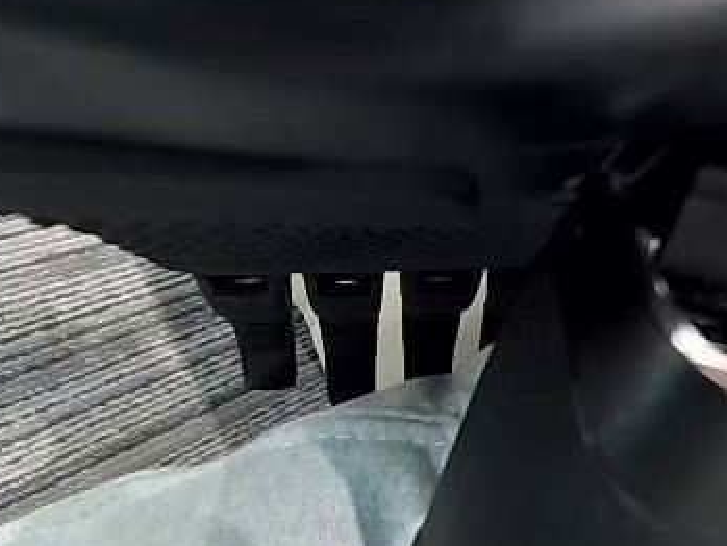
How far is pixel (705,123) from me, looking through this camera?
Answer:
5.8 centimeters or so.
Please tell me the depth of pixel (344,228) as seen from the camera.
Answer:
It's roughly 8.0 centimeters from the lens.
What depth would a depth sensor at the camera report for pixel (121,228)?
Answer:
8.0 centimeters.
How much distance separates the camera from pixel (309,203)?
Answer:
7.5 centimeters.
